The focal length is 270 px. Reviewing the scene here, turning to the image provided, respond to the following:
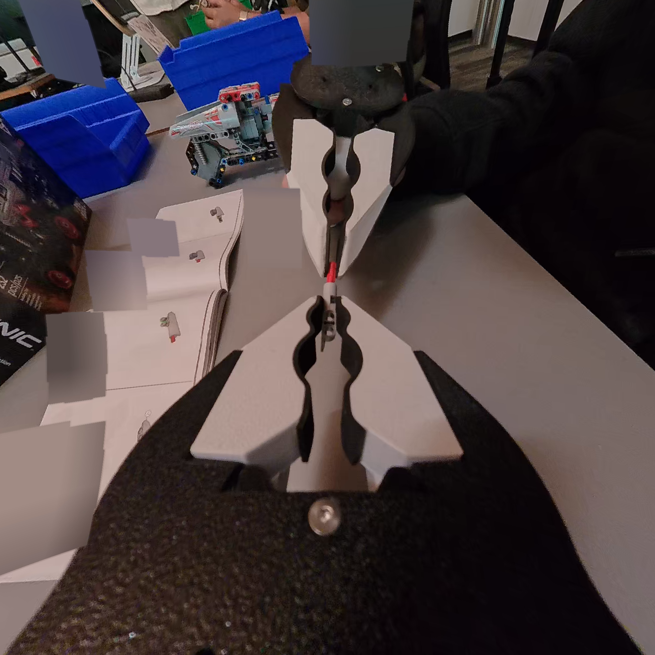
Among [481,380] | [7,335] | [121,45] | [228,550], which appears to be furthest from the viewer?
[121,45]

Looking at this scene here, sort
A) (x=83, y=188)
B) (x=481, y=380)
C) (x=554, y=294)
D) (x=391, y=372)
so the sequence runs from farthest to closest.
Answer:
(x=83, y=188), (x=554, y=294), (x=481, y=380), (x=391, y=372)

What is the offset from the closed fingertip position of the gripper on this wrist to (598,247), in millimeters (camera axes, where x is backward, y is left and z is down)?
(-45, -194, -43)

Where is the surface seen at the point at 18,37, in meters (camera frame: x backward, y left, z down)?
(-3.221, 3.621, -3.397)

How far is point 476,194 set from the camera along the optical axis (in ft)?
0.919

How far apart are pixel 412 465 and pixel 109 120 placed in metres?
0.770

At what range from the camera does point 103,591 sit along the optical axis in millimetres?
42

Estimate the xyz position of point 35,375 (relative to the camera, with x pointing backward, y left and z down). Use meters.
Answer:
(-0.241, 0.256, 0.042)

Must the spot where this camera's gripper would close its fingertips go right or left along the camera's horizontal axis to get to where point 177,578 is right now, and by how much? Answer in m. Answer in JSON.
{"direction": "left", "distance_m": 0.023}

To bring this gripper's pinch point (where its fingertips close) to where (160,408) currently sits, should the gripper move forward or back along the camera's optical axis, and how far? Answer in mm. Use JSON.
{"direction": "forward", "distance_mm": 42}

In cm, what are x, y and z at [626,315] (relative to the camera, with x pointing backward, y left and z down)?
(-18.1, -19.7, -0.8)

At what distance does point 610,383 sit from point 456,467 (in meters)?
0.159

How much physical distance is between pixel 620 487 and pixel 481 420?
0.122 m

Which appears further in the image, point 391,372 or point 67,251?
point 67,251

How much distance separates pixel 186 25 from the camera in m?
1.289

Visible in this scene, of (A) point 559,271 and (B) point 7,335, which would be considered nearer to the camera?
(A) point 559,271

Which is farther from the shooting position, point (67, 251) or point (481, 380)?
point (67, 251)

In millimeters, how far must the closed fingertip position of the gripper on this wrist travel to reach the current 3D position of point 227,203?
284

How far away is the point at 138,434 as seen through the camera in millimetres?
187

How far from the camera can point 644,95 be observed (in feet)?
0.593

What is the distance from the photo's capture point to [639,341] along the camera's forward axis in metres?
0.175

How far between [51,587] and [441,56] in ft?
4.731

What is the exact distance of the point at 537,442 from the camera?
14.4cm

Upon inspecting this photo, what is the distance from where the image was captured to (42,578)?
149 millimetres

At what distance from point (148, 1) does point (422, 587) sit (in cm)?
195.8

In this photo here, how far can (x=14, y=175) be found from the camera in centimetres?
29.9

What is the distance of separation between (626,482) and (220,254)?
1.054 ft
